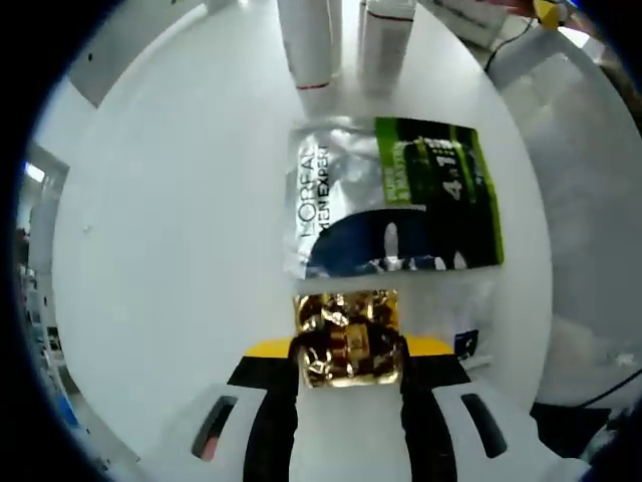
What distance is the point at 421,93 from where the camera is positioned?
0.15 meters

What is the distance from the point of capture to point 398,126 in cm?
13.6

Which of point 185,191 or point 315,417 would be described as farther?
point 185,191

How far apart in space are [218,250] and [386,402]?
0.16 metres

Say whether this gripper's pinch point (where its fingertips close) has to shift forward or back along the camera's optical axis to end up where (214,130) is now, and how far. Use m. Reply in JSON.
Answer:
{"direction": "forward", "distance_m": 0.021}

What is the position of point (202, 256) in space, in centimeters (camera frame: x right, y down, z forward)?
(-10.0, 0.6, 13.0)

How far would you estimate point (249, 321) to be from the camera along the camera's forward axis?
12.4 centimetres

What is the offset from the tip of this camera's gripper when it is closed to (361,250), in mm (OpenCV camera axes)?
(15, -49, 1)

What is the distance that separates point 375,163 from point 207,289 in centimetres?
14.6

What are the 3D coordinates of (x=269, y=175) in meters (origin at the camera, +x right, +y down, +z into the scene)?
(-0.050, -0.051, 0.137)

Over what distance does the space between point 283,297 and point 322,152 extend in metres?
0.10

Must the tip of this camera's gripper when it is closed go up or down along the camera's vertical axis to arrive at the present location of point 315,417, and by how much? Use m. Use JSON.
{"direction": "down", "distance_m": 0.068}

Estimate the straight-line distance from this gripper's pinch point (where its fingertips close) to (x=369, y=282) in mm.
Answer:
35

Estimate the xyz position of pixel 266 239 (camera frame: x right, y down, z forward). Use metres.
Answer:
(-0.048, -0.005, 0.131)

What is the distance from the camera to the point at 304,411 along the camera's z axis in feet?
0.38

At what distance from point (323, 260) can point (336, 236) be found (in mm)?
16

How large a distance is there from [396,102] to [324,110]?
6.2 centimetres

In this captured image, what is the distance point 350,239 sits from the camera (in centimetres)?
12.6

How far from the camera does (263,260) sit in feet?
0.42

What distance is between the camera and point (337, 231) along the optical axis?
0.13m

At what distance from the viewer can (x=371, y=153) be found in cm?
13.3

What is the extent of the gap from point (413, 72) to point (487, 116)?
86mm

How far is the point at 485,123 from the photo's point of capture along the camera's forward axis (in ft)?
0.47

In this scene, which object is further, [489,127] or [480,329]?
[489,127]
